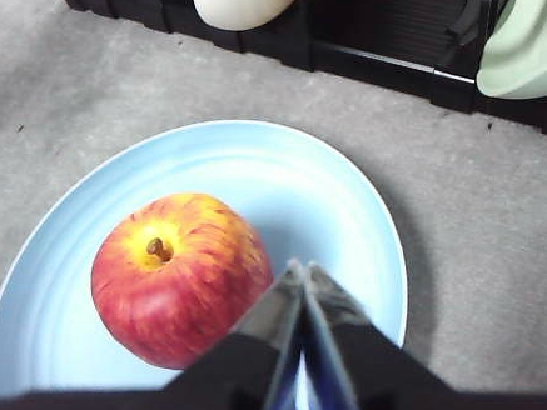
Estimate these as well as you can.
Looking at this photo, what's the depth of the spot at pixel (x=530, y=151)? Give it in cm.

Somewhere near 27.9 cm.

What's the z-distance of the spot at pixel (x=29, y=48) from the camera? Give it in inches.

Roughly 16.9 in.

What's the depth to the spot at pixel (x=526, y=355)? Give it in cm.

It's 23.5 cm away.

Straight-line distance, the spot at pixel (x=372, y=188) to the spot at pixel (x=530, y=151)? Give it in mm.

Just about 86 mm.

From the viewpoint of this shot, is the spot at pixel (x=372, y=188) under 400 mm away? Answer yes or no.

yes

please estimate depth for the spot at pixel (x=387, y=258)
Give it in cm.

Depth: 25.3 cm.

